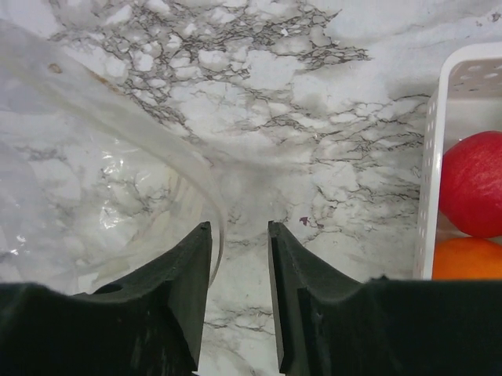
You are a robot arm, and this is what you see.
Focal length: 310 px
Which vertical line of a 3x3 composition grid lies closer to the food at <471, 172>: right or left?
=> right
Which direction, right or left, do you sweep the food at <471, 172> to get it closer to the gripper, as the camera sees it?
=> left
